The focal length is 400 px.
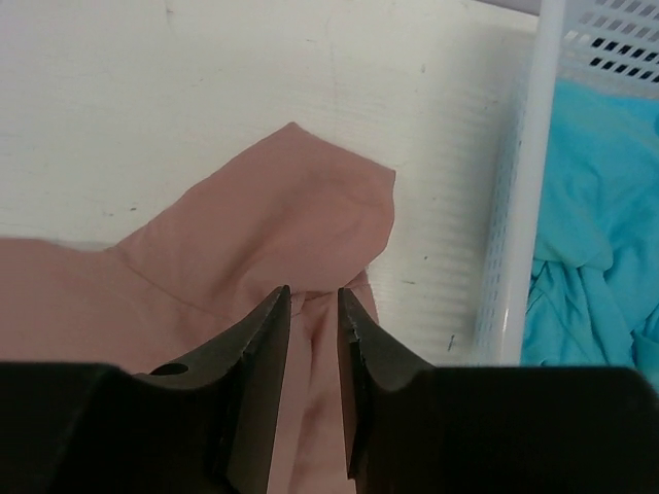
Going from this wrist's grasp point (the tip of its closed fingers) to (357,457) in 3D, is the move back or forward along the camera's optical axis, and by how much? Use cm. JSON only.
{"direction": "back", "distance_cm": 5.2}

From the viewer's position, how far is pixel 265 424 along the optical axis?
113 mm

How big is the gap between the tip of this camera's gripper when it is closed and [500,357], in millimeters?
104

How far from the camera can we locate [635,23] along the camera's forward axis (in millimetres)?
267

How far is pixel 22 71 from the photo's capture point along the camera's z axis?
10.78 inches

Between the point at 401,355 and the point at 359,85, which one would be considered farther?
the point at 359,85

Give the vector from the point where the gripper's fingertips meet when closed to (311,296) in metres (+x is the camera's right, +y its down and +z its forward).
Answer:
(-0.006, 0.013, 0.129)

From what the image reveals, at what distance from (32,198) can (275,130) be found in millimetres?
170

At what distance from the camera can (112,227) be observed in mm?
272

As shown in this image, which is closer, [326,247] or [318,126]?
[326,247]

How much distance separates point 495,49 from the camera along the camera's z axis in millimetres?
319

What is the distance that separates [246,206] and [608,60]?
0.929 feet

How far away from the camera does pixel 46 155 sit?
0.890 feet

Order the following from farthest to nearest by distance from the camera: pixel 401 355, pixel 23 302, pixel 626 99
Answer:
pixel 626 99 → pixel 23 302 → pixel 401 355

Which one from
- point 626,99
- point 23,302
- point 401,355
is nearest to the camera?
point 401,355

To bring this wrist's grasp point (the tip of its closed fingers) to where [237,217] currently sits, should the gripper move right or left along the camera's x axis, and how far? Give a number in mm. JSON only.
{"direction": "left", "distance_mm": 57}

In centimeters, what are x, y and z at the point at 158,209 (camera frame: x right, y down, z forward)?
(-11.9, -3.0, 27.7)

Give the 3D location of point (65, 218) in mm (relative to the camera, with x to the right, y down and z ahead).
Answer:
(-178, -23, 269)

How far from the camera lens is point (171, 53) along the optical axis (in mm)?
287

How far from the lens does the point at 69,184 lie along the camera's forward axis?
272 mm

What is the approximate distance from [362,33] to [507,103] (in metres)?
0.12

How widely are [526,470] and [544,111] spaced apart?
222 mm

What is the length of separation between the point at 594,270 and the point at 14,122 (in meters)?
0.40

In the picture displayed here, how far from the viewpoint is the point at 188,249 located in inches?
10.91

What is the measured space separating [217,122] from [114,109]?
71 mm

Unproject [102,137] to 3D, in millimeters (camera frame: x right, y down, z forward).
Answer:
(-157, -80, 277)

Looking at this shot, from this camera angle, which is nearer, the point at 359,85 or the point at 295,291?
the point at 295,291
